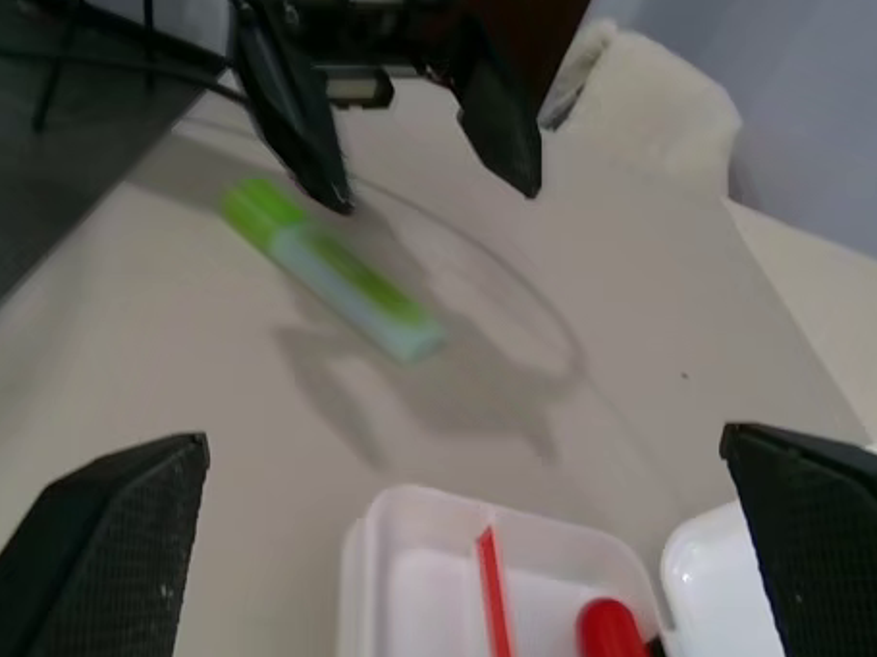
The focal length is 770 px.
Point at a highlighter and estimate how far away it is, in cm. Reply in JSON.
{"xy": [334, 268], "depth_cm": 30.9}
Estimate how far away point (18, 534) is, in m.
0.07
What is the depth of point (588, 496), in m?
0.28
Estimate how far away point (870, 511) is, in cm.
7.1
